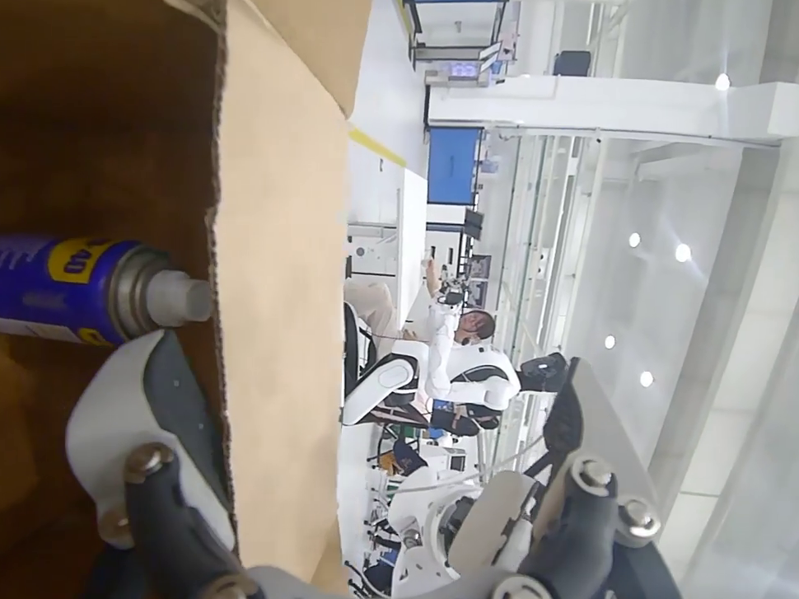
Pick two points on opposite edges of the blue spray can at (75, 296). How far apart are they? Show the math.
Real size: about 4.1 cm
Edges: (73, 343), (79, 237)
Size in the image = sqrt((79 - 73)^2 + (343 - 237)^2) = 106 px
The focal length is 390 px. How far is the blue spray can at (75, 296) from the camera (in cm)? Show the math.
Depth = focal length * real size / size in the image = 390 * 4.1 / 106 = 15.1 cm
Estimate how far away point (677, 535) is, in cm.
636.8
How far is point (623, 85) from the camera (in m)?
5.21
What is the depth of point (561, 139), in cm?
642.4
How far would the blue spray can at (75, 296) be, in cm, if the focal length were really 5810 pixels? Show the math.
Depth = focal length * real size / size in the image = 5810 * 4.1 / 106 = 224.7 cm
